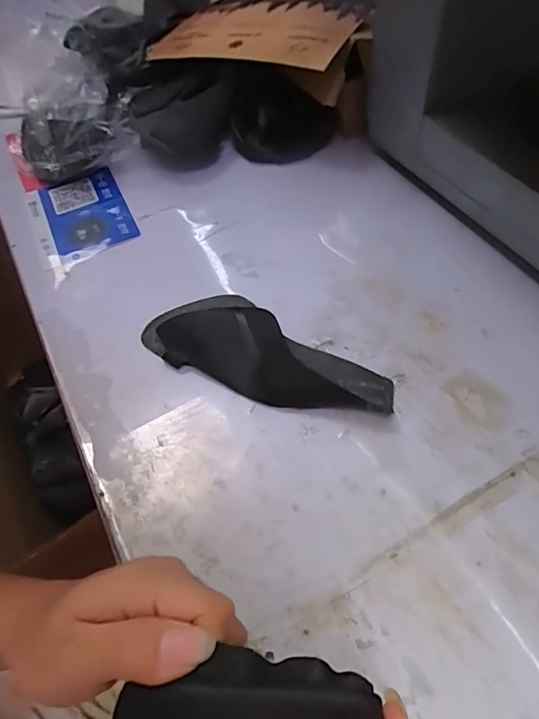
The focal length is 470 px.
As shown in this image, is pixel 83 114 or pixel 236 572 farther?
pixel 83 114

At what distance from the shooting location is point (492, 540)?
0.358 meters

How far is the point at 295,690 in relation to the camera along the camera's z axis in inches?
7.82

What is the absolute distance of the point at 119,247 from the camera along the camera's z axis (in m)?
0.592

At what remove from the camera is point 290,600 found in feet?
1.138

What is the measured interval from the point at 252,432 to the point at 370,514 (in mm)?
122

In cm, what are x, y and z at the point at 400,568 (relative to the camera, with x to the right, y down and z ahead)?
(9.7, 15.5, 35.2)

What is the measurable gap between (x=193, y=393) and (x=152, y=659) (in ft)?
0.882

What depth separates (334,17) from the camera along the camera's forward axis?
0.578 metres

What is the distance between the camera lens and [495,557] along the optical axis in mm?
351

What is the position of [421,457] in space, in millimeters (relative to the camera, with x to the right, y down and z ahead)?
(128, 83, 398)

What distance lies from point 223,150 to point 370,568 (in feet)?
1.886

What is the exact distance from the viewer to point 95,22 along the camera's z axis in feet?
2.614

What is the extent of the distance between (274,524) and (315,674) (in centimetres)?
17.6

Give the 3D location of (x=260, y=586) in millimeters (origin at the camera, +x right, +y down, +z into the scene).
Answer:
(-7, 169, 353)

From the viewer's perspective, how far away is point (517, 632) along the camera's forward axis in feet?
1.060

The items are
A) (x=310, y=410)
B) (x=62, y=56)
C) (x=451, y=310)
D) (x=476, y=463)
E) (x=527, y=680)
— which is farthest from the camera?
(x=62, y=56)

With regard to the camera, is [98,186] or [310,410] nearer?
[310,410]

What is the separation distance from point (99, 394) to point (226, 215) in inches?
11.00

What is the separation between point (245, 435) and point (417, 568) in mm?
173

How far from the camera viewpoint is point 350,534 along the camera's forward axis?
1.213 feet

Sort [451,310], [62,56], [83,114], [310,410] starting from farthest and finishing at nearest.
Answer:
[62,56]
[83,114]
[451,310]
[310,410]

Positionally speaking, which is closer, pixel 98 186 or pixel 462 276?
pixel 462 276
